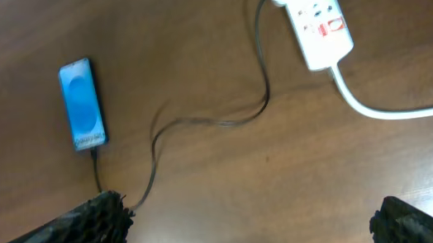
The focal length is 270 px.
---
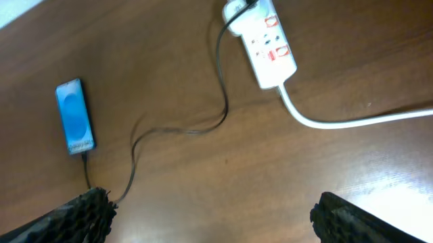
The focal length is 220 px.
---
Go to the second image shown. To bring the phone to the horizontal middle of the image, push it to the right.
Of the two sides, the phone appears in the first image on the left.
